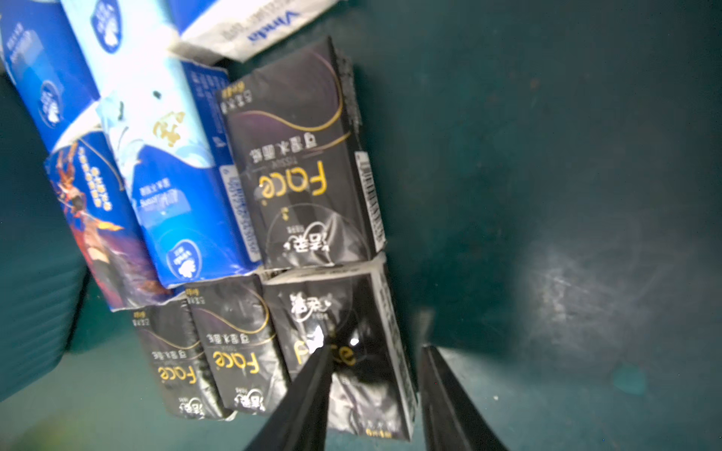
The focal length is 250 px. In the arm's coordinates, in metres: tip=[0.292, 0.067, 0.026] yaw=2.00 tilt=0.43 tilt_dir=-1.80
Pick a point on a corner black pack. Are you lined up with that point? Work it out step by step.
Corner black pack: at (367, 390)
Spot straight below the gripper: (363, 367)
Offset right in the picture ≈ 0.002 m
Offset up in the picture ≈ -0.005 m
Picture right, in the arm's axes = (cos(yaw), sin(yaw)) = (cos(2.00), sin(2.00)) = (-0.416, 0.909)
Picture up, in the arm's axes = (-sin(yaw), cos(yaw)) = (-0.909, -0.416)
Move = offset right × picture right + offset up × picture up = 0.002 × (-0.416, 0.909) + (-0.005) × (-0.909, -0.416) = (0.004, 0.004) m
New position = tip + move = (0.292, 0.067) + (0.004, 0.004) = (0.296, 0.071) m
Length of the move = √(0.004² + 0.004²) = 0.006 m
Lined up (within 0.02 m)? 0.006 < 0.02, so yes
